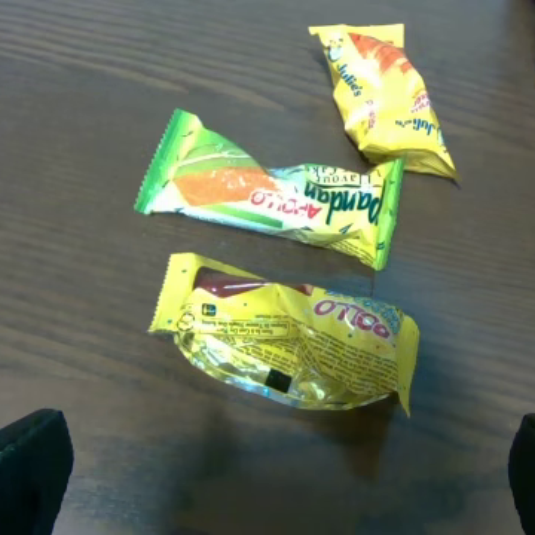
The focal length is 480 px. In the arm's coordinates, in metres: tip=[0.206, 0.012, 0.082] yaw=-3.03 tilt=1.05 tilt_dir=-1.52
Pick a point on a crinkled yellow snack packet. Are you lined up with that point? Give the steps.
Crinkled yellow snack packet: pixel (305, 344)
Spot straight below the gripper: (257, 506)
Offset right in the image: about 0.015 m
Offset up in the image: about 0.054 m
Image right, in the arm's axes = (cos(yaw), sin(yaw)) = (cos(-3.03), sin(-3.03)) = (-0.994, -0.111)
Image up, in the arm's axes = (-sin(yaw), cos(yaw)) = (0.111, -0.994)
Move = offset right * image right + offset up * image up = 0.015 * (-0.994, -0.111) + 0.054 * (0.111, -0.994) = (-0.009, -0.055) m
New position = tip + move = (0.206, 0.012) + (-0.009, -0.055) = (0.197, -0.043) m
Length of the move = sqrt((-0.009)^2 + (-0.055)^2) = 0.056 m
Lined up (within 0.02 m)? 0.056 >= 0.02, so no
